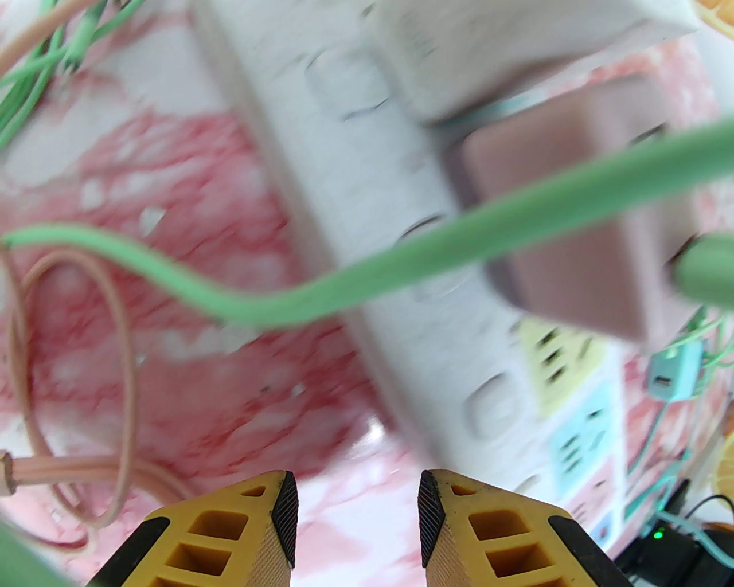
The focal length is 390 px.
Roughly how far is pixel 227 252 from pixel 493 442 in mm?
85

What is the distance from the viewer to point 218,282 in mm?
94

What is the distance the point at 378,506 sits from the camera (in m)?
0.12

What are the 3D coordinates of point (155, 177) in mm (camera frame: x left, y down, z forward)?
(51, -30, 86)

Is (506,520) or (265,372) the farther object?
(265,372)

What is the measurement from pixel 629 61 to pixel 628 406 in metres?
0.21

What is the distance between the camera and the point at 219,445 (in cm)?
9.8

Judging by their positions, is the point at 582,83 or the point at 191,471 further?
the point at 582,83

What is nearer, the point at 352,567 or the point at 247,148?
the point at 247,148

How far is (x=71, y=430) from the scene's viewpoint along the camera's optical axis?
81 mm

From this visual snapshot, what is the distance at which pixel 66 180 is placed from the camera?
0.08m

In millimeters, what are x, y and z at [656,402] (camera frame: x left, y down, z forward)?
(-199, 71, 187)

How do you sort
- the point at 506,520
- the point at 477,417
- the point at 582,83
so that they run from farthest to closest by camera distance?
the point at 582,83, the point at 477,417, the point at 506,520

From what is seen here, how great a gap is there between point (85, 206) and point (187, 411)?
0.202ft

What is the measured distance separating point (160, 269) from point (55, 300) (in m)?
0.03

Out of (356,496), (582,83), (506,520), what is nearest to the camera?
(506,520)

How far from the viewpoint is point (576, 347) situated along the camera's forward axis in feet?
0.33

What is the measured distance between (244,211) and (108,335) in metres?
0.05

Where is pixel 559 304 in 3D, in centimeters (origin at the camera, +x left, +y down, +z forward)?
(-4.0, 0.2, 6.9)

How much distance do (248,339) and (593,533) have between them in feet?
0.57

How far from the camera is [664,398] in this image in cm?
16.0

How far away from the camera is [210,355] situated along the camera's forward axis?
0.10 m

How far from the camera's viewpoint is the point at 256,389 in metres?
0.10
